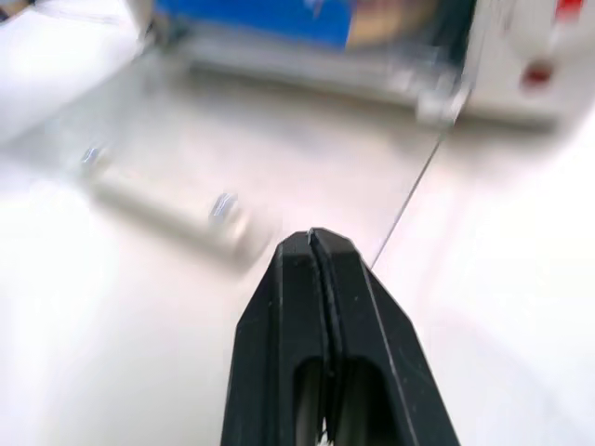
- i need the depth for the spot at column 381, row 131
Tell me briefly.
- Depth: 216mm.
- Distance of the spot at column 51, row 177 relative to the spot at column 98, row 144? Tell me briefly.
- About 39mm, straight-line.
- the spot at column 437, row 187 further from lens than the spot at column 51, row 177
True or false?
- False.
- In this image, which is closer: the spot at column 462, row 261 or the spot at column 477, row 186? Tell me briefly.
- It's the spot at column 462, row 261.
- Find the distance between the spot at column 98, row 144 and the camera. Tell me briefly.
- Its depth is about 270mm.
